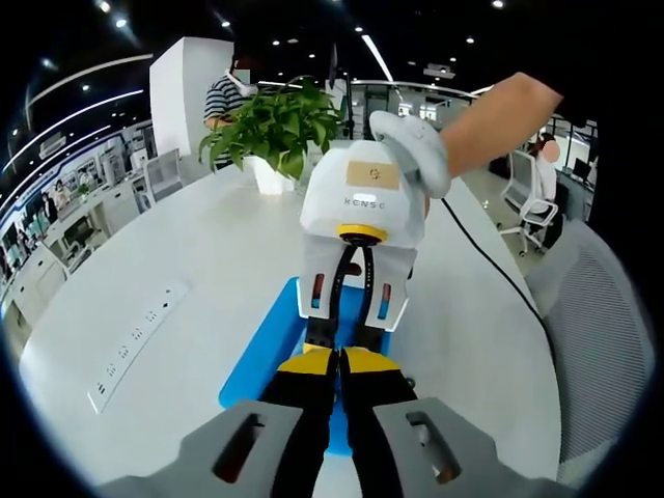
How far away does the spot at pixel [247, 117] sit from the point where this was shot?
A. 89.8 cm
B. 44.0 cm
B.
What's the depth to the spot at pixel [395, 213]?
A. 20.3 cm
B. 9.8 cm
B.
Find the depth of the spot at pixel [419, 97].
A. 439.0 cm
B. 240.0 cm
A.
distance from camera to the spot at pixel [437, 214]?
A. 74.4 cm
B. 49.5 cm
B.
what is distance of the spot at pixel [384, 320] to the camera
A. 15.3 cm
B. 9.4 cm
A.
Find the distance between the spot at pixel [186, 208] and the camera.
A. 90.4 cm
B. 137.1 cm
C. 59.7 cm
C.
